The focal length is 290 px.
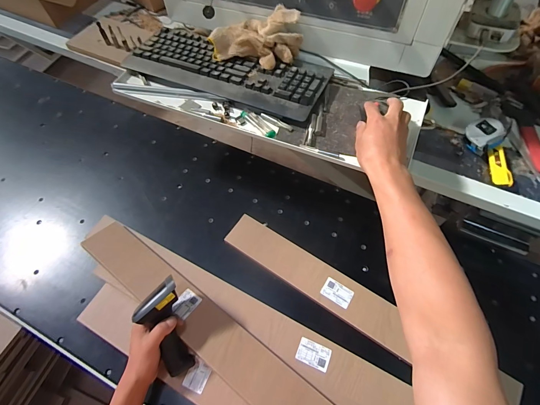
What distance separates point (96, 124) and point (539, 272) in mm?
1221

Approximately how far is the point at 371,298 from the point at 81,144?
897 mm

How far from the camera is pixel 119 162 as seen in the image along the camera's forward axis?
831 millimetres

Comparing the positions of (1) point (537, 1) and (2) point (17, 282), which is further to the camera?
(1) point (537, 1)

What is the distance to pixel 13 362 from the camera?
992 mm

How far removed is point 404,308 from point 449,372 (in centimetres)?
8.3

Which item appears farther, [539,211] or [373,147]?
[539,211]

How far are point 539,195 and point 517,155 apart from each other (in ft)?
0.306

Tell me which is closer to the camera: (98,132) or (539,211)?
(539,211)

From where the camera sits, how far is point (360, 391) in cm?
52.5

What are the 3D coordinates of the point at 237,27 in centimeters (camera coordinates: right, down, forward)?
(-7.0, -38.4, 64.6)

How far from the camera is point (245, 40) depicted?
2.015 ft

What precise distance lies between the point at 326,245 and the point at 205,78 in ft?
1.486

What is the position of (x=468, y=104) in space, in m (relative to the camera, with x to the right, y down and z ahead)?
(0.480, -0.237, 0.709)

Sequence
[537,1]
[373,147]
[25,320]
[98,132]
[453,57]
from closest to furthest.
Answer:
1. [373,147]
2. [25,320]
3. [453,57]
4. [98,132]
5. [537,1]

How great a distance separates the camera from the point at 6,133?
0.910 metres

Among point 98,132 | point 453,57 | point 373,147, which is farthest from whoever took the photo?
point 98,132

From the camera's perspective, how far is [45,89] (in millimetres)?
948

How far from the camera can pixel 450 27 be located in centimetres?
50.7

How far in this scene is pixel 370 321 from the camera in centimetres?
57.9

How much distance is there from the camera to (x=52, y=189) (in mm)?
810

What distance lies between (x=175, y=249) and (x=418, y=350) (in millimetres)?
523

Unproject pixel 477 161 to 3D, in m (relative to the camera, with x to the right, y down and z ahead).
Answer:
(0.445, -0.088, 0.630)
